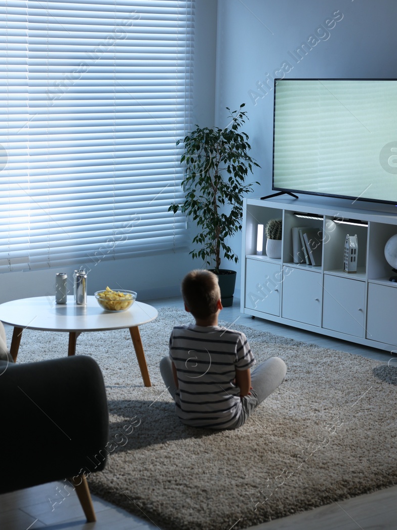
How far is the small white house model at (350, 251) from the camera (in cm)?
481.2
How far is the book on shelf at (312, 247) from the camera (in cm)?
506.6
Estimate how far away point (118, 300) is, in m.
3.93
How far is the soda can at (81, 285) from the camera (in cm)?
408.6
